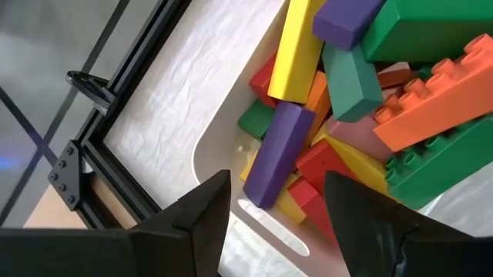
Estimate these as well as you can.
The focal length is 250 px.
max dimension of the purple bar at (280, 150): 76 mm
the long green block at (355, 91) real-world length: 39 mm
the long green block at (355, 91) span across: 27 mm
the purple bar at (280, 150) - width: 27 mm
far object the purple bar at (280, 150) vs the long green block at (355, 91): The purple bar
